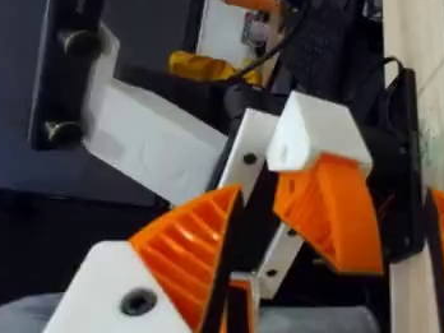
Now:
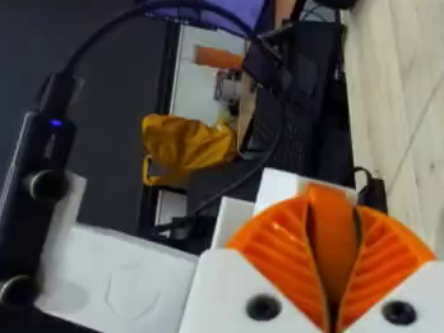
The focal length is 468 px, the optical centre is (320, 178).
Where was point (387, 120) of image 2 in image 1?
[422, 11]
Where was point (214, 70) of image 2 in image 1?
[243, 11]
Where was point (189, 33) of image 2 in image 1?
out of view
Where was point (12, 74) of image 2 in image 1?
[44, 3]
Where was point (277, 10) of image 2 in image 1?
out of view
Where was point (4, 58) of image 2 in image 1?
out of view
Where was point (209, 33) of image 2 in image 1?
out of view
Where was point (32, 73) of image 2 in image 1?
hidden
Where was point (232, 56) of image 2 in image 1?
out of view
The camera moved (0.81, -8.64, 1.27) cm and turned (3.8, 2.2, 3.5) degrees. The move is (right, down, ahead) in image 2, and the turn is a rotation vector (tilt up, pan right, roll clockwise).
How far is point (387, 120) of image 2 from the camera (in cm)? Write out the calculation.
Match in image 1: (422, 11)
Lens distortion: small
Without the rotation = (422, 11) rotated by (-3.8, -2.2, -3.5) degrees = (392, 41)
Shift in y = 41 - 120 = -79 px
Pixels from centre = 41 - 178 = -137 px
Depth = (focal length * move down - pixels from centre * move ahead) / shift = (468 * (-8.64) - (-137) * 1.27) / (-79) = (-4043.52 - (-173.99)) / (-79) = -3869.53 / (-79) = 49.0 cm
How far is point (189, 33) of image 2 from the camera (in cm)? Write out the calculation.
Match in image 1: out of view, so can't triangulate
Depth: about 185.5 cm
